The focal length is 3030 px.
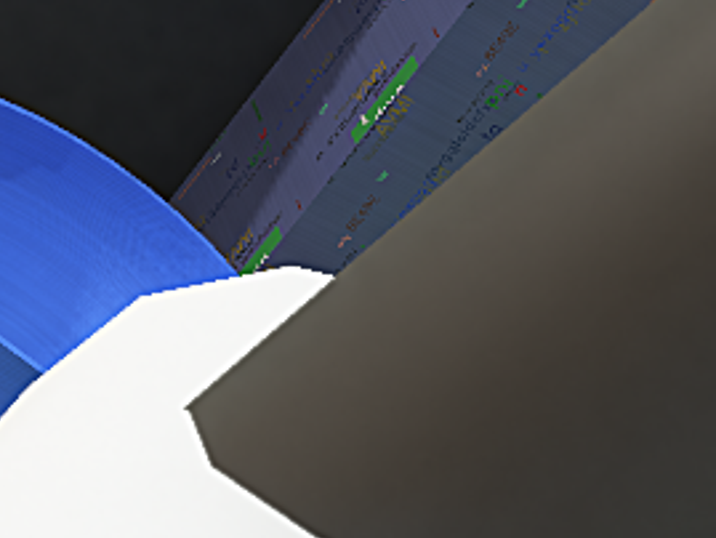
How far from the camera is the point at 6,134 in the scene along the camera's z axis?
808 mm

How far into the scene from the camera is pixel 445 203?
14.11 inches

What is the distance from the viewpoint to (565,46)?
842 millimetres

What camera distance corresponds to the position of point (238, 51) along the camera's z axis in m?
0.893

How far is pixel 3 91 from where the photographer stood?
2.877ft

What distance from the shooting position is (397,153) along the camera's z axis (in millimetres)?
848
